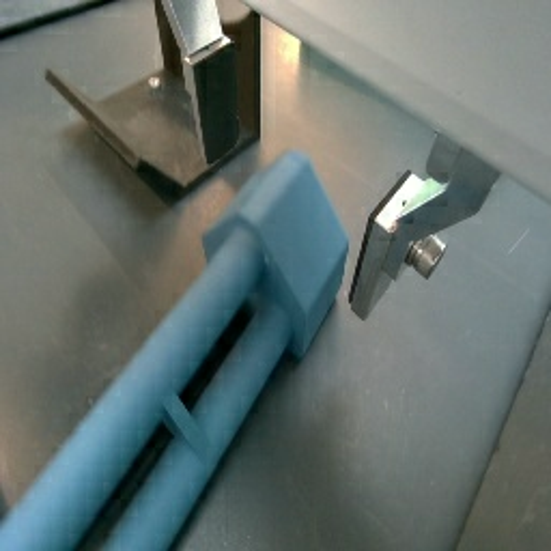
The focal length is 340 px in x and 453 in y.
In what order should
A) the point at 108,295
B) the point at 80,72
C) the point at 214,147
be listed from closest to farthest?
the point at 214,147 → the point at 108,295 → the point at 80,72

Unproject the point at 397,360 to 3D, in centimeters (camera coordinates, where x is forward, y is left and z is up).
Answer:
(17.3, -6.6, -3.3)

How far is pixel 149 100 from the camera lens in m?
0.28

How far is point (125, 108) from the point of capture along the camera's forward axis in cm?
27.6

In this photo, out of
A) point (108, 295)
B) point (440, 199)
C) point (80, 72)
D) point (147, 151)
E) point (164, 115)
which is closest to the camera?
point (440, 199)

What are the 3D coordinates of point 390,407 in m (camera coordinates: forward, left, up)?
(0.161, -0.058, -0.048)

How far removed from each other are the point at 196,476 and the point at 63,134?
0.24 metres

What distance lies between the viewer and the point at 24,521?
93mm

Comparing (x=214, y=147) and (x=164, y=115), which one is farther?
(x=164, y=115)

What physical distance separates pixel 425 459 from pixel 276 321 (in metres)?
0.08

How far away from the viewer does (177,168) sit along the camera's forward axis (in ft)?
0.78

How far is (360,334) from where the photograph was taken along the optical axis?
18.1 cm

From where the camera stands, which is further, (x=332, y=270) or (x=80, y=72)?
(x=80, y=72)

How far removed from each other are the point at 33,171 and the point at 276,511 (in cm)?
24.5

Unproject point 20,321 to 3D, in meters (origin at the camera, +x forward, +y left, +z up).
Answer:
(0.181, 0.135, -0.019)

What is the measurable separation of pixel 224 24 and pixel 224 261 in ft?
0.53

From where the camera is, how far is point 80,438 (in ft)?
0.34

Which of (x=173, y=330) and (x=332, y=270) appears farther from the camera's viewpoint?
(x=332, y=270)

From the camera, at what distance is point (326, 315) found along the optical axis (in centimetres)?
18.7

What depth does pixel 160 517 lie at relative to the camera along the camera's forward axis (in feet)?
0.39

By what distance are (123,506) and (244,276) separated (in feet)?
0.29

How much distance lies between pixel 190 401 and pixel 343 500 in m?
0.08

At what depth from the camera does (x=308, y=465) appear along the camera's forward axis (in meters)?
0.15
